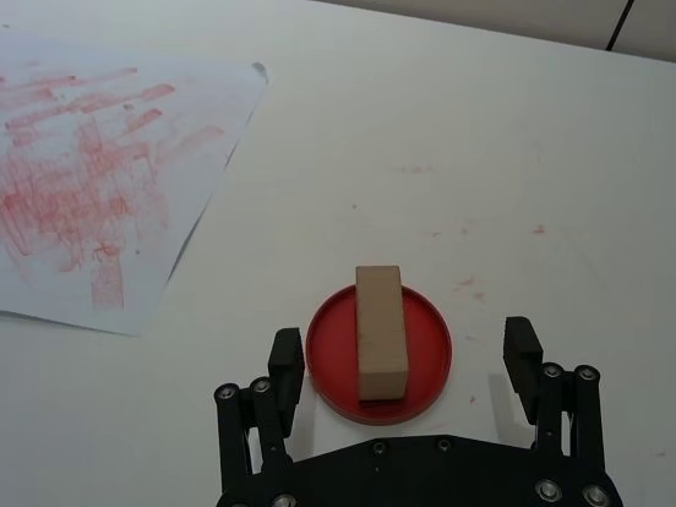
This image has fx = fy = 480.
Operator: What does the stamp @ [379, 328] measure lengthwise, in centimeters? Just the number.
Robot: 5.3
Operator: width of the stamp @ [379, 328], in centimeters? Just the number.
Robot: 1.8
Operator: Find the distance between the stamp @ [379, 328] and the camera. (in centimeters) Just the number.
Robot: 18.4
